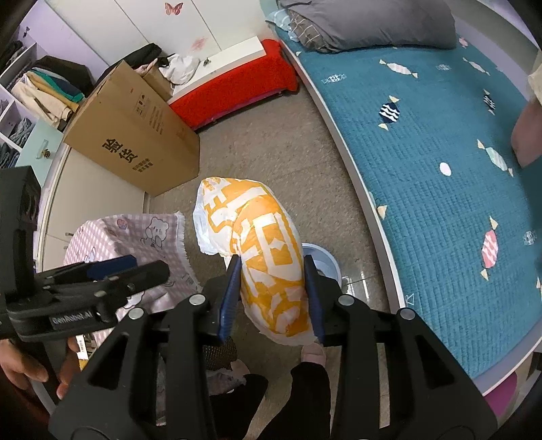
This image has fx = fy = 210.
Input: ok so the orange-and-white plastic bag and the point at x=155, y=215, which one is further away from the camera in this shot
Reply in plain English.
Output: The point at x=155, y=215 is more distant.
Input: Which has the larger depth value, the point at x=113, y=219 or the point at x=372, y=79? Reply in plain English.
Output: The point at x=372, y=79, it's more distant.
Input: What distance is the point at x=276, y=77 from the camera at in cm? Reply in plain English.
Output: 111 cm from the camera.
